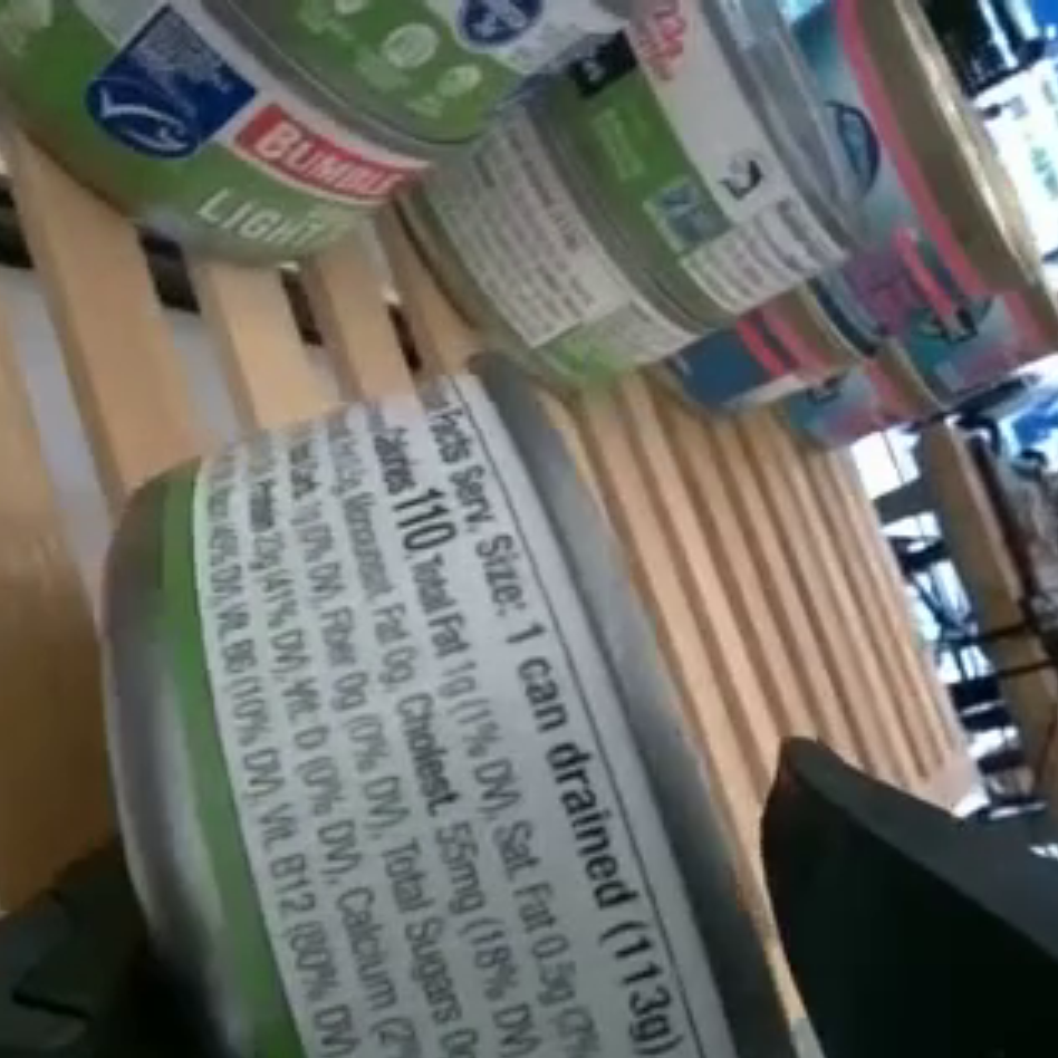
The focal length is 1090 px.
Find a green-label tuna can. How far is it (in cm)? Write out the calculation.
Pixel: (450, 888)
Endpoints: (180, 969), (696, 754)
Apparent size = sqrt((696 - 180)^2 + (969 - 754)^2) = 559 px
Actual size ≈ 3.6 cm
Distance = focal length * actual size / apparent size = 1090 * 3.6 / 559 = 7.0 cm
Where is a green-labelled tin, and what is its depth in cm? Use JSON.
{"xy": [426, 61], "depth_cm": 12.5}
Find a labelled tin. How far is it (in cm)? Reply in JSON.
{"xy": [945, 236], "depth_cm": 24.2}
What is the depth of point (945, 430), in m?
1.796
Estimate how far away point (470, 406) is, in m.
0.082
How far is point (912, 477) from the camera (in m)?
1.916
